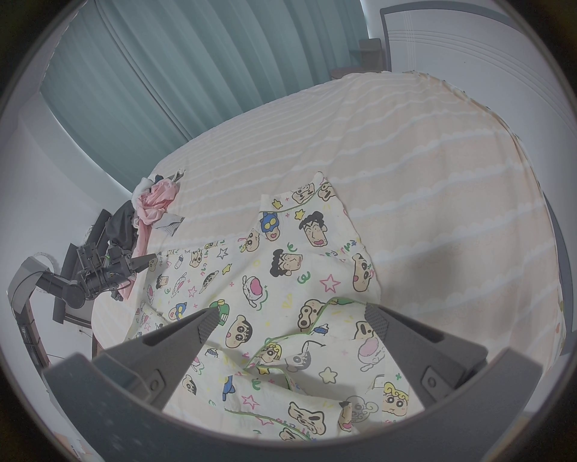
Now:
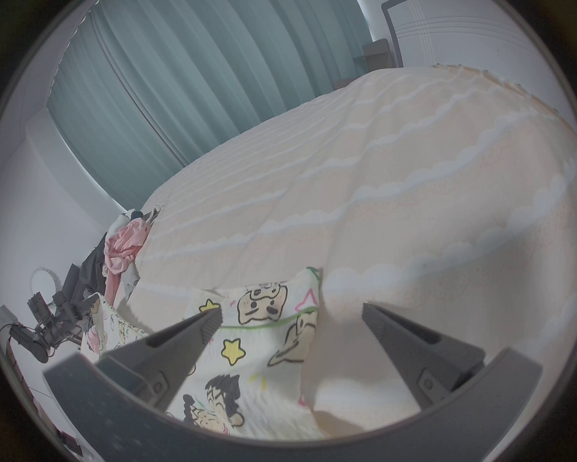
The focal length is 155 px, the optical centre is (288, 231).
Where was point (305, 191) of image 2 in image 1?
[313, 152]
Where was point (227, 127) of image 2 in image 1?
[230, 105]
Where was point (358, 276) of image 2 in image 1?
[338, 180]
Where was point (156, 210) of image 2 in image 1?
[179, 173]
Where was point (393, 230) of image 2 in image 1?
[352, 165]
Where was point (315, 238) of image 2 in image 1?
[320, 170]
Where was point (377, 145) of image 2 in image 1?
[350, 131]
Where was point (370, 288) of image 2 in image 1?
[342, 183]
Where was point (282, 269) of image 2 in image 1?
[306, 182]
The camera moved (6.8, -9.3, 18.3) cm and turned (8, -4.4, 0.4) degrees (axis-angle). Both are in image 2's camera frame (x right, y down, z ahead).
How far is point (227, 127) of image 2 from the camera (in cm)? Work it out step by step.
Same point in image 1: (230, 105)
Lens distortion: too large to triangulate
Depth by eye ≈ 100.1 cm
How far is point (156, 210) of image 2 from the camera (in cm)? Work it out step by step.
Same point in image 1: (179, 173)
Lens distortion: too large to triangulate
Depth by eye ≈ 52.9 cm
